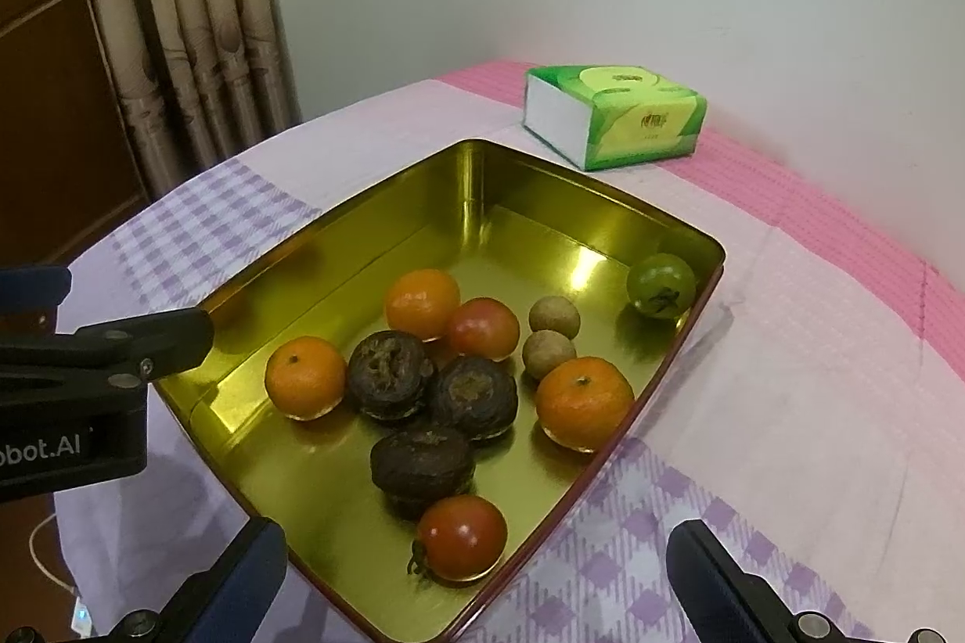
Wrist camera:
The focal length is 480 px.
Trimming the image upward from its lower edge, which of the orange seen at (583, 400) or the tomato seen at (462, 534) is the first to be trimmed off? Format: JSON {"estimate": "the tomato"}
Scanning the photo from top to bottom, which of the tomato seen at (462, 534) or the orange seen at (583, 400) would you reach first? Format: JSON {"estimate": "the orange"}
